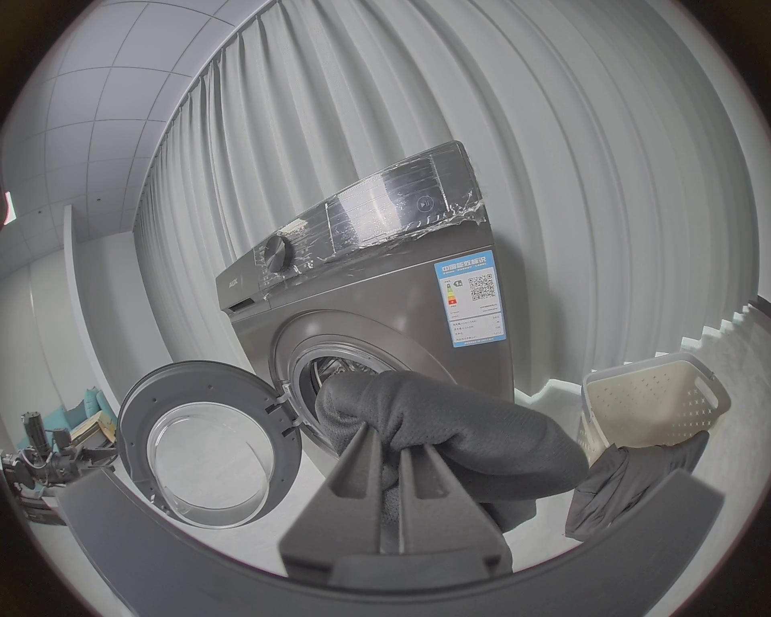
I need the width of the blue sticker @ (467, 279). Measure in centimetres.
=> Something like 6.7 cm.
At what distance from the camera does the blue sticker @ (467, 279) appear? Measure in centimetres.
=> 22.9 cm, roughly.
